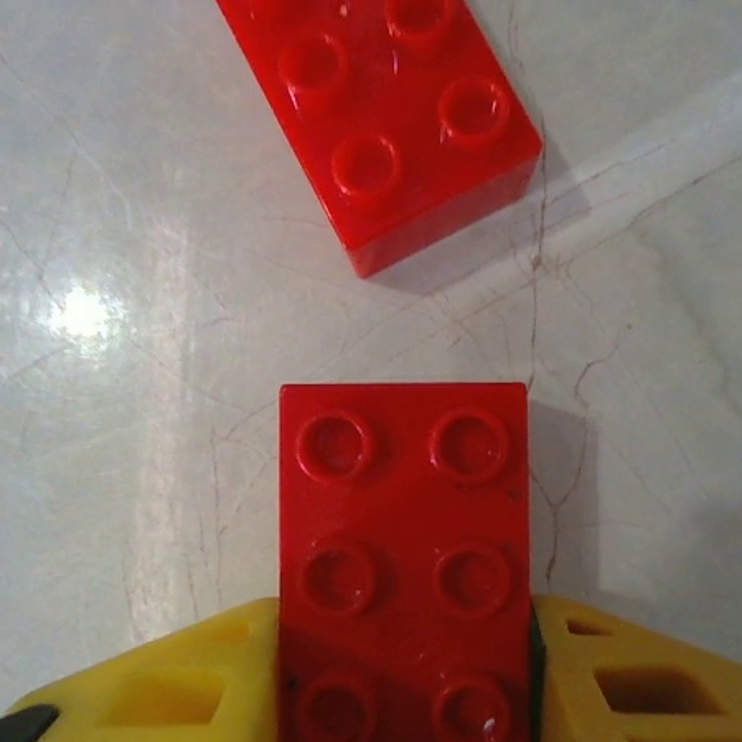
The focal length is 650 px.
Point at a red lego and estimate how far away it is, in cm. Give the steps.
Pixel: (413, 136)
Edge pixels: (289, 137), (483, 36)
Size in the image = sqrt((483 - 289)**2 + (137 - 36)**2) = 219 px
Real size ~ 3.1 cm
Distance from the camera = focal length * real size / size in the image = 650 * 3.1 / 219 = 9.2 cm
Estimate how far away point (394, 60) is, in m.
0.090
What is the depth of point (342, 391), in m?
0.083
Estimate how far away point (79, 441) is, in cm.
11.0
